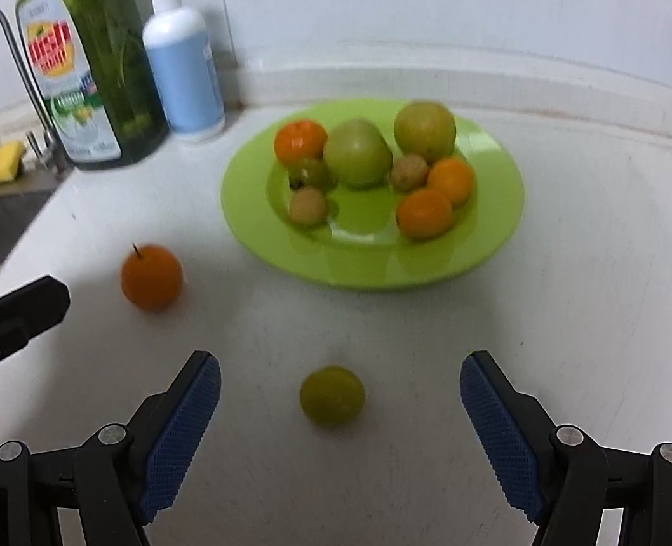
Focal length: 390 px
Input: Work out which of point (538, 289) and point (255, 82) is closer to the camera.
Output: point (538, 289)
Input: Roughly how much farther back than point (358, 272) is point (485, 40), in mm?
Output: 103 mm
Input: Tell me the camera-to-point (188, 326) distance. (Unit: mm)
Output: 222 mm
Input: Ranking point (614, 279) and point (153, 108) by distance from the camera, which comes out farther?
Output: point (153, 108)
